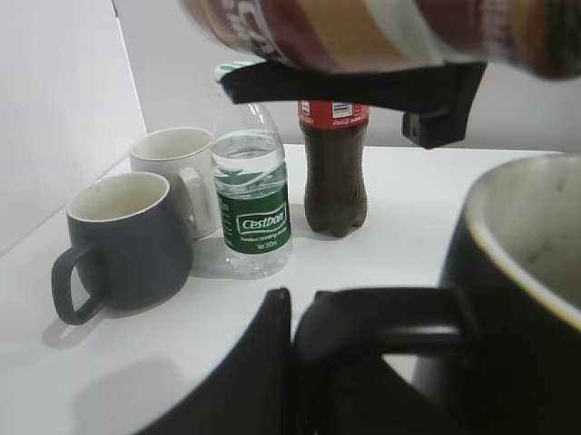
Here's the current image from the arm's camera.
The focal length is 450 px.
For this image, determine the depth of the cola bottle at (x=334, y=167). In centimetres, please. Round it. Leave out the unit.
40

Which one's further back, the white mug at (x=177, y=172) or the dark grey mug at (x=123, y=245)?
white mug

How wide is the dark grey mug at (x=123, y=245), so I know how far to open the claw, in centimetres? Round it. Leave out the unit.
10

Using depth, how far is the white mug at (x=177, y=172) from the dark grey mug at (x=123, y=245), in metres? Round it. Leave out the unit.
0.10

